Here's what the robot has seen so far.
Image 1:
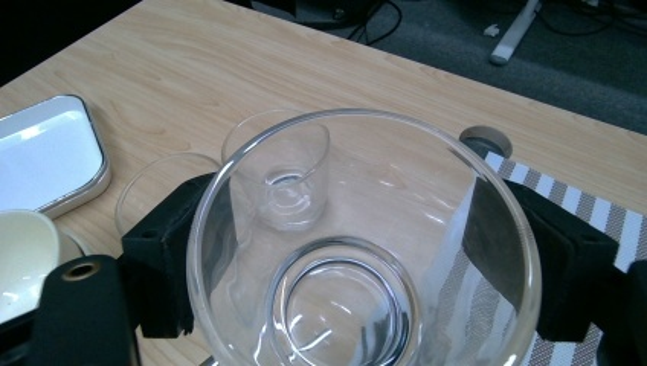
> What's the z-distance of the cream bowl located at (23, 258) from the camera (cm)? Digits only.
22.5
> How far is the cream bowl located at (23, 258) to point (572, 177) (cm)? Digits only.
43.8
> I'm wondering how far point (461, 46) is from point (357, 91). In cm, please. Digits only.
126.2
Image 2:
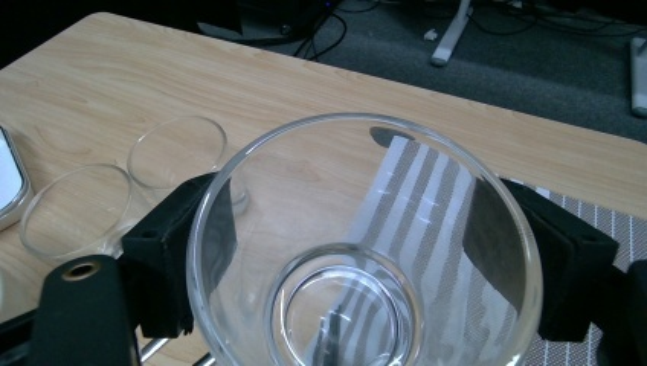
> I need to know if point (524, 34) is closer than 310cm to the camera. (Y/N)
Y.
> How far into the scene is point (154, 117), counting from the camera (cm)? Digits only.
39.3
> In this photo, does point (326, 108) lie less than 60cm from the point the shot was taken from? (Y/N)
Y.
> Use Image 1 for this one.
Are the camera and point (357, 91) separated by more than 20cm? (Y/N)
Y.
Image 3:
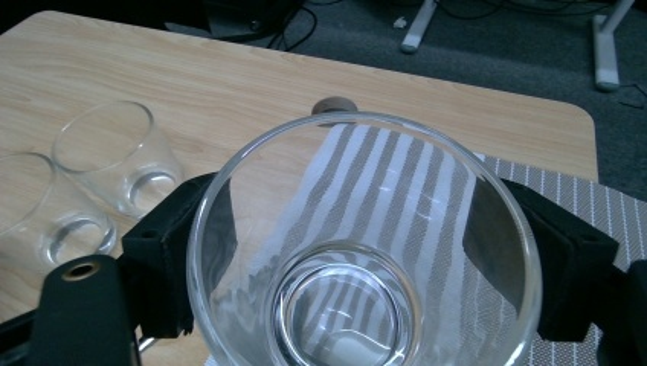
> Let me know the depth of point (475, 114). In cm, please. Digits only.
34.2
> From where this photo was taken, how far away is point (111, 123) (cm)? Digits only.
27.4
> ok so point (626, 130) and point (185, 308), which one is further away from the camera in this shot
point (626, 130)
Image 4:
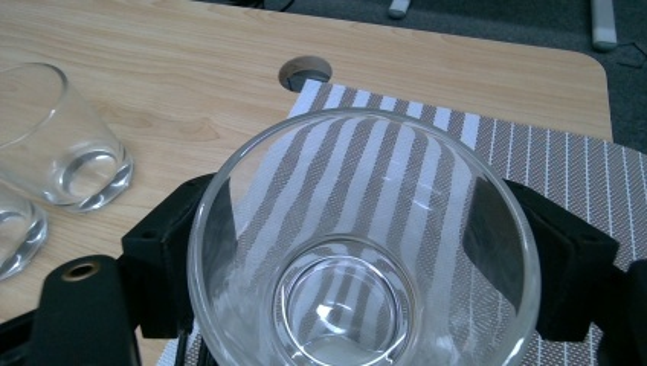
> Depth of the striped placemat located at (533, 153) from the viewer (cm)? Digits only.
24.4
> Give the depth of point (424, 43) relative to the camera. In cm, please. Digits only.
31.5
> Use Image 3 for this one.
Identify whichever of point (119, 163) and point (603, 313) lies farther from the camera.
point (119, 163)
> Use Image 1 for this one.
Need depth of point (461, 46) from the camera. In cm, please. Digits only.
140.5
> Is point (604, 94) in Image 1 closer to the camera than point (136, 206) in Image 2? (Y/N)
N.
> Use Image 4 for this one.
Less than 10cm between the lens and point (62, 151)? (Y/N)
N.
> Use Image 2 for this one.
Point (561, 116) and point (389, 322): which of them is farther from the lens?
point (561, 116)
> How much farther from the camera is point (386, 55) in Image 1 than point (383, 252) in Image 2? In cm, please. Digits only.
27.0
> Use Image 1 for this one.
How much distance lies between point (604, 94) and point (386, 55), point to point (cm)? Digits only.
124.9
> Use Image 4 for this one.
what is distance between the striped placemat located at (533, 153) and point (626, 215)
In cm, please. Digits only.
6.8
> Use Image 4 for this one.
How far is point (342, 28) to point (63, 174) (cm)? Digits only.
27.2
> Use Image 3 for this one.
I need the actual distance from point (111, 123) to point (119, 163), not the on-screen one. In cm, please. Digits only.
6.7
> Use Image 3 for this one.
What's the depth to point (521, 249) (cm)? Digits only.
7.3
